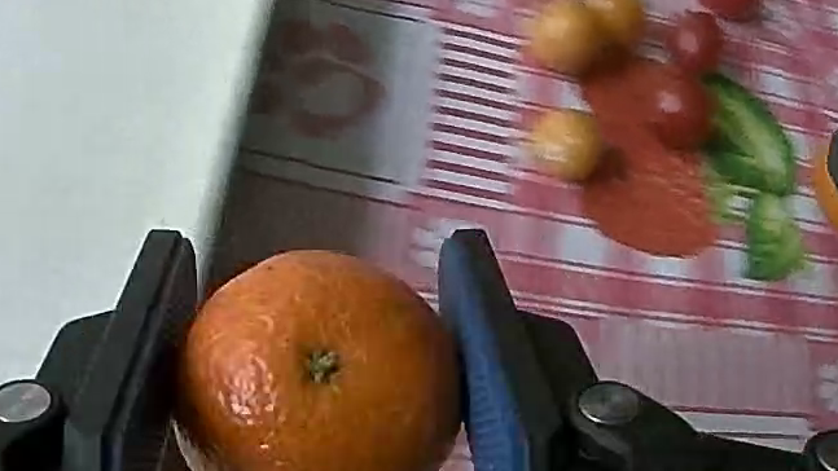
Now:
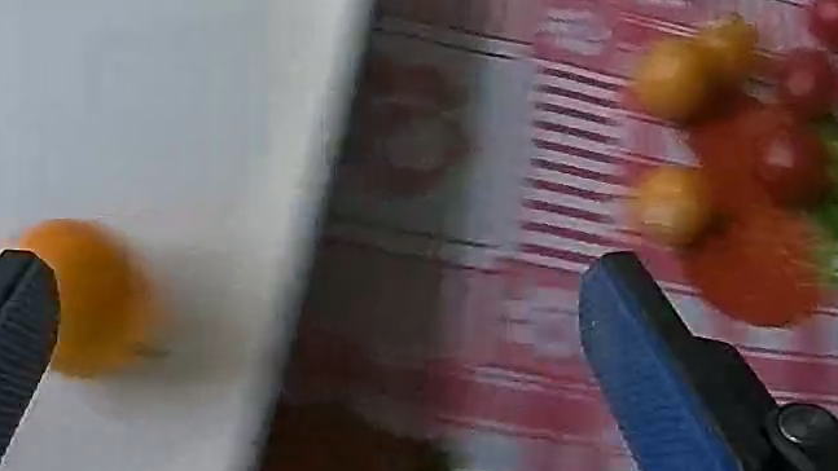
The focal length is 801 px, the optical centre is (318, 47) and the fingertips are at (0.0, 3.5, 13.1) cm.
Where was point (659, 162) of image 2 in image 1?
[554, 110]
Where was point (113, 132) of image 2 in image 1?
[47, 90]
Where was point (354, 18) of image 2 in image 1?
out of view
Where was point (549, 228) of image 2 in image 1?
[454, 167]
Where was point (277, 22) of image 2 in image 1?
out of view
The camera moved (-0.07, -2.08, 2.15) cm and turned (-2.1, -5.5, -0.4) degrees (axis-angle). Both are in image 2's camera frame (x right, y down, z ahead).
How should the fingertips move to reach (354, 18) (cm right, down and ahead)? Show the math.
Match in image 1: out of view, so can't triangulate
Estimated depth ~ 19.4 cm
Right of the camera = (x - centre x) * depth / focal length = (354 - 318) * 19.4 / 801 = 0.9 cm
Down from the camera = (y - centre y) * depth / focal length = (18 - 47) * 19.4 / 801 = -0.7 cm
From the fingertips = (right, down, depth) - fingertips = (0.9, -0.7, 19.4) - (0.0, 3.5, 13.1) = (0.9, -4.2, 6.3) cm
Is that point where the fingertips would close? no
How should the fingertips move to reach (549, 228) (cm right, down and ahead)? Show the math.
Match in image 1: (454, 167)
Lens distortion: too large to triangulate
Estimated depth ~ 19.9 cm
Right of the camera ~ 6.0 cm
Down from the camera ~ 4.7 cm
From the fingertips = (right, down, depth) - fingertips = (6.0, 4.7, 19.9) - (0.0, 3.5, 13.1) = (6.0, 1.2, 6.8) cm
Is that point where the fingertips would close? no
